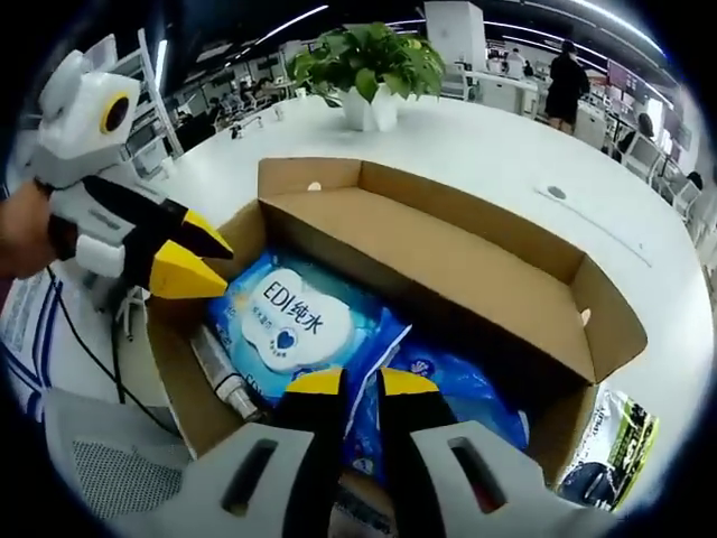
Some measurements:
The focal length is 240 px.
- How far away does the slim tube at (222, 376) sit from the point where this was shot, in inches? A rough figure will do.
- 6 in
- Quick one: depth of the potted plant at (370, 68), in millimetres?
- 368 mm
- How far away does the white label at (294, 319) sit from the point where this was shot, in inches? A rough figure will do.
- 7 in
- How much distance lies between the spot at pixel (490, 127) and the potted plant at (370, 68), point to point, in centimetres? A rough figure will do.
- 37 cm
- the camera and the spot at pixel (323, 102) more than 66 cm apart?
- Yes
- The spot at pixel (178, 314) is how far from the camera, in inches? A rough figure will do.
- 7 in
